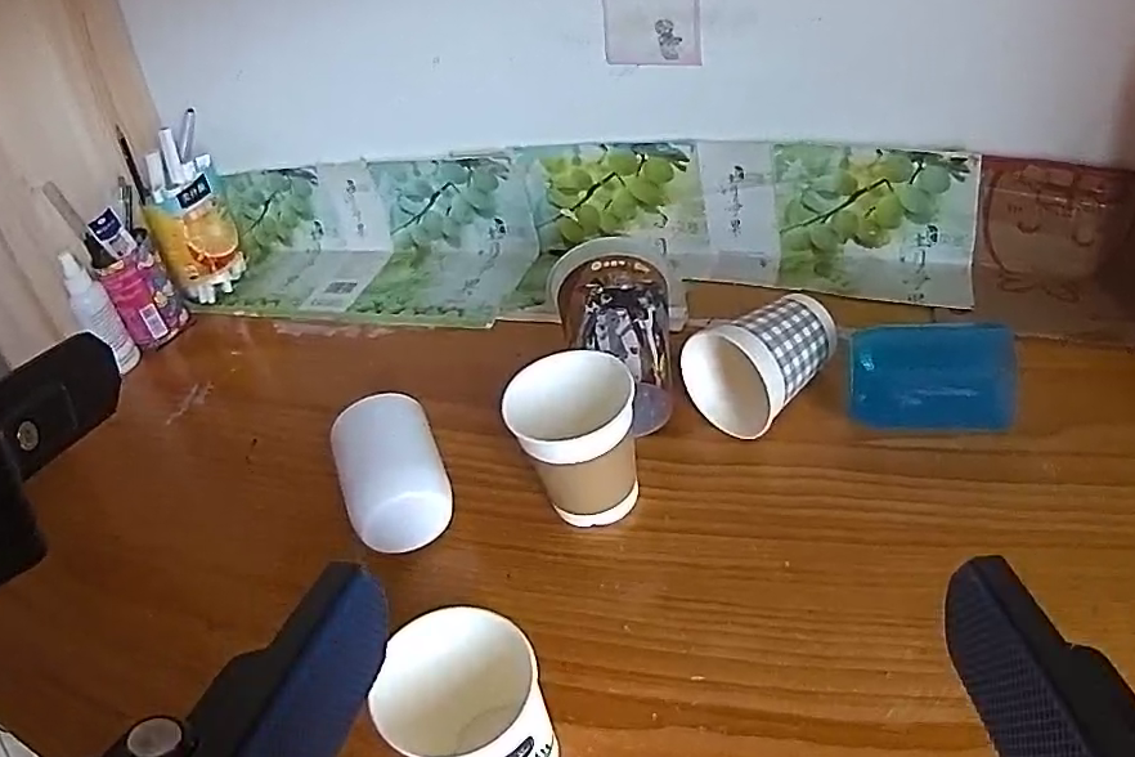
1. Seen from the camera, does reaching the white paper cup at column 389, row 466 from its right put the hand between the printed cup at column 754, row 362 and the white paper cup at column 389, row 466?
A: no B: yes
B: yes
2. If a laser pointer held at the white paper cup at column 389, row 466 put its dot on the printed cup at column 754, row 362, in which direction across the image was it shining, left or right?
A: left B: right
B: right
